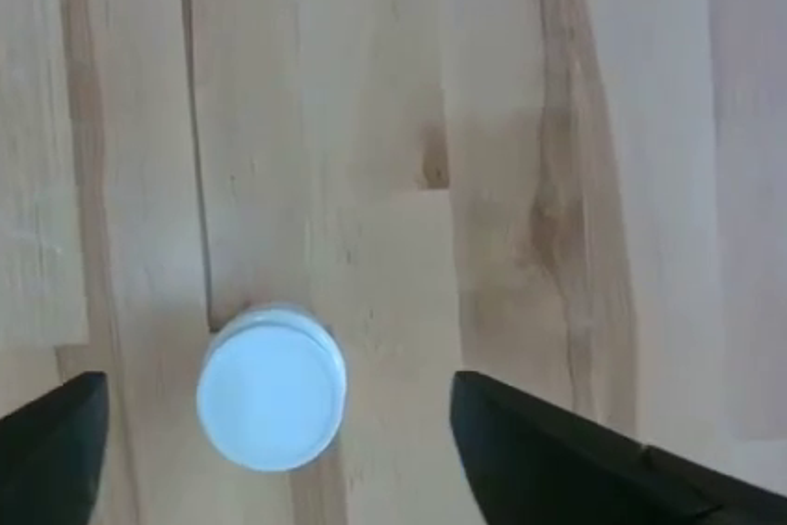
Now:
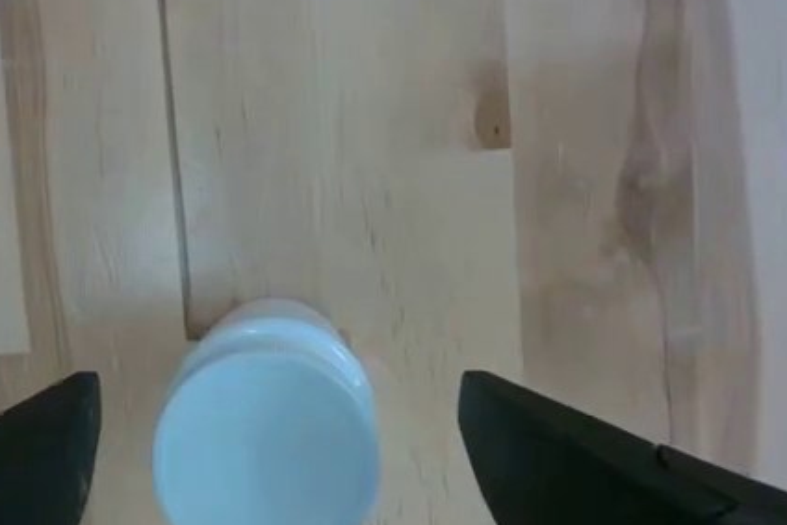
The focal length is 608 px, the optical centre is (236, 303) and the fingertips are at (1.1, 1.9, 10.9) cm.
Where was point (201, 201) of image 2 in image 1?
[220, 230]
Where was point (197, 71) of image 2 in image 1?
[217, 133]
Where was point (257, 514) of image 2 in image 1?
[268, 432]
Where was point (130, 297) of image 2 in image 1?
[166, 301]
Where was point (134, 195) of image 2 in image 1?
[170, 225]
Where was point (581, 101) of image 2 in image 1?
[500, 152]
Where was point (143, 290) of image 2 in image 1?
[176, 296]
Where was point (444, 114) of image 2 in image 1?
[400, 161]
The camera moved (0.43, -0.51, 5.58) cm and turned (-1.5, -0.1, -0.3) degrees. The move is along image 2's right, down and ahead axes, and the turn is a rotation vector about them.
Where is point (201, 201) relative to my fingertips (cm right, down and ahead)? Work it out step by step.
Same point in image 1: (220, 230)
Lens distortion: small
With the camera's turn undone = (220, 230) rotated by (1.5, 0.1, 0.3) degrees = (221, 214)
Parallax in x = 221 - 201 = 20 px
Pixels from centre = 221 - 236 = -15 px
Depth = (focal length * move right - pixels from centre * move ahead) / parallax = (608 * 0.43 - (-15) * 5.58) / 20 = (261.44 - (-83.7)) / 20 = 345.14 / 20 = 17.3 cm
Right of the camera = (x - centre x) * depth / focal length = (201 - 236) * 17.3 / 608 = -1.0 cm
Down from the camera = (y - centre y) * depth / focal length = (201 - 303) * 17.3 / 608 = -2.9 cm
From the fingertips = (right, down, depth) - fingertips = (-1.0, -2.9, 17.3) - (1.1, 1.9, 10.9) = (-2.1, -4.8, 6.4) cm
Between the fingers? no
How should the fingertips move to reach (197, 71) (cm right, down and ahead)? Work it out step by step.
Same point in image 1: (217, 133)
Lens distortion: small
With the camera's turn undone = (217, 133) rotated by (1.5, 0.1, 0.3) degrees = (219, 116)
Parallax in y = 116 - 71 = 45 px
Pixels from centre = 116 - 303 = -187 px
Depth = (focal length * move down - pixels from centre * move ahead) / parallax = (608 * (-0.51) - (-187) * 5.58) / 45 = (-310.08 - (-1043.46)) / 45 = 733.38 / 45 = 16.3 cm
Right of the camera = (x - centre x) * depth / focal length = (197 - 236) * 16.3 / 608 = -1.0 cm
Down from the camera = (y - centre y) * depth / focal length = (71 - 303) * 16.3 / 608 = -6.2 cm
From the fingertips = (right, down, depth) - fingertips = (-1.0, -6.2, 16.3) - (1.1, 1.9, 10.9) = (-2.1, -8.1, 5.4) cm
Between the fingers? no
